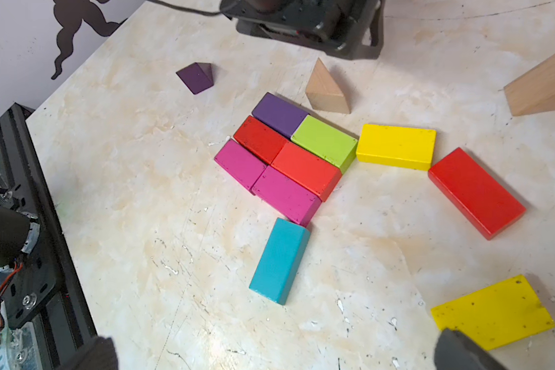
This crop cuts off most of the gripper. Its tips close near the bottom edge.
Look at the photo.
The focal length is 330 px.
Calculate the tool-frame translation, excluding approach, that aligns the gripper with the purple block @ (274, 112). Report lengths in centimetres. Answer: The gripper should go 0.3cm to the left and 2.5cm down.
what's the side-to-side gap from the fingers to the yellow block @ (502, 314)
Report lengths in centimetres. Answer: About 14.1cm to the right.
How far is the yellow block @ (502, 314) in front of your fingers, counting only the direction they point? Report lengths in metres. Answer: Roughly 0.085m ahead of the tips.
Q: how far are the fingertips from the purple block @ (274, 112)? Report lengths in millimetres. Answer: The purple block @ (274, 112) is 274mm away.
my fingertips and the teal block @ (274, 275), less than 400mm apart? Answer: Yep
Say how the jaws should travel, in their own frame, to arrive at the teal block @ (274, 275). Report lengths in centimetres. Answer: The hand-frame displacement from the fingertips to the teal block @ (274, 275) is 0.2cm to the left, 11.3cm down and 14.4cm forward.
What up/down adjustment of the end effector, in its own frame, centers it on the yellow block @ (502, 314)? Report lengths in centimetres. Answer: You'd move 8.4cm down.
